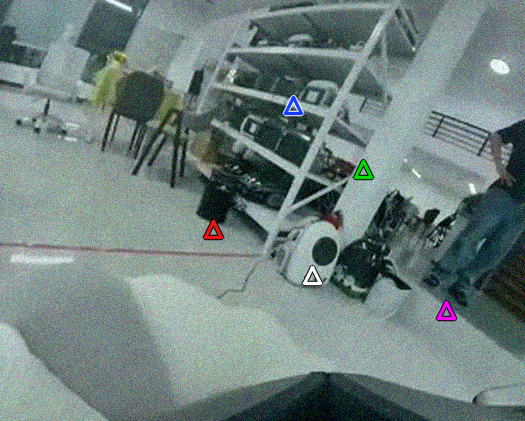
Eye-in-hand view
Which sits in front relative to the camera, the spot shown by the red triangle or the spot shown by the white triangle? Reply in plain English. The spot shown by the white triangle is nearer.
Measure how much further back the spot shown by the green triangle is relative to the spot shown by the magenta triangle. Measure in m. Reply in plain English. By about 0.48 meters.
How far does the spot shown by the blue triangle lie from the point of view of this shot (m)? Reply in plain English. 1.73 meters or so.
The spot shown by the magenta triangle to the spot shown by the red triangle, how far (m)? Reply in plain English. Approximately 1.60 meters.
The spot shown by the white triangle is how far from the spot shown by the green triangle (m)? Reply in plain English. About 0.86 meters apart.
